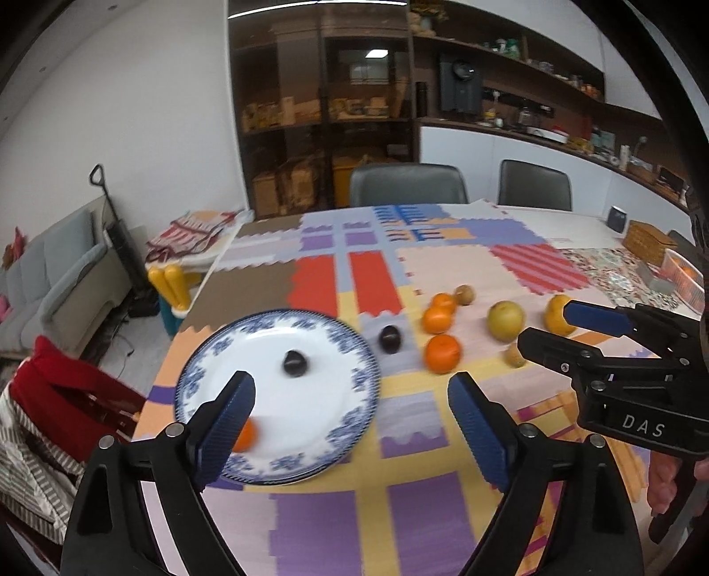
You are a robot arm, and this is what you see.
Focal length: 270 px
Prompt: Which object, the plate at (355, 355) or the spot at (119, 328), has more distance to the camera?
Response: The spot at (119, 328) is the more distant one.

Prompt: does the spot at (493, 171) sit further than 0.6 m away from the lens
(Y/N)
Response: Y

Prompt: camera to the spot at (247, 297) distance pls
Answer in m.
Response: The depth is 0.404 m.

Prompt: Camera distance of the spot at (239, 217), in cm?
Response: Around 126.3 cm.

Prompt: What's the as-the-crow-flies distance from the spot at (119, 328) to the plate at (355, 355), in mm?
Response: My estimate is 2082 mm.

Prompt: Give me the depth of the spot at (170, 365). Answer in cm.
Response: Looks like 28.9 cm.

